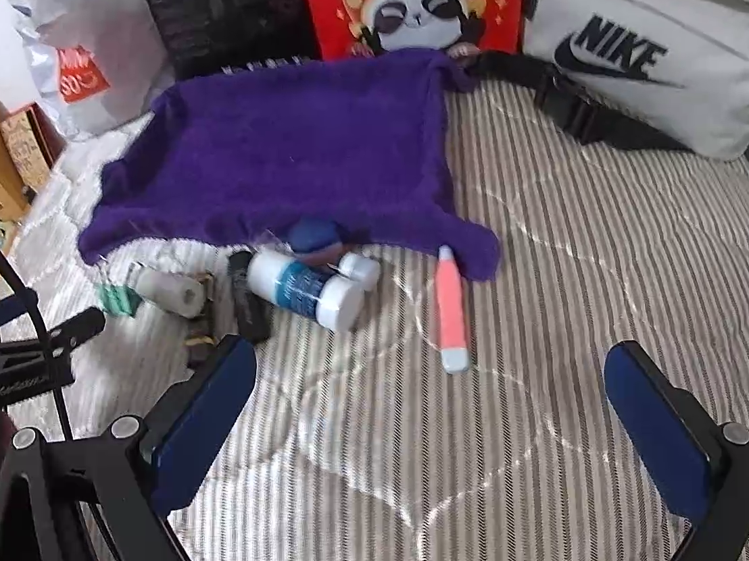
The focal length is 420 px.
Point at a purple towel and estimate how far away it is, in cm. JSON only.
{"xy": [243, 155], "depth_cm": 38.2}
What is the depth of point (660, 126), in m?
0.357
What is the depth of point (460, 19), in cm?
40.7
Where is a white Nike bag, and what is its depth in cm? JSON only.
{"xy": [682, 30], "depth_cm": 29.1}
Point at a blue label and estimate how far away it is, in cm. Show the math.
Pixel: (299, 289)
Edge pixels: (292, 311), (309, 267)
Size in pixels = sqrt((309 - 292)^2 + (311 - 267)^2) = 47 px
Physical size: about 3.1 cm
Distance = focal length * physical size / size in pixels = 420 * 3.1 / 47 = 27.7 cm
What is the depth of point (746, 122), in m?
0.302
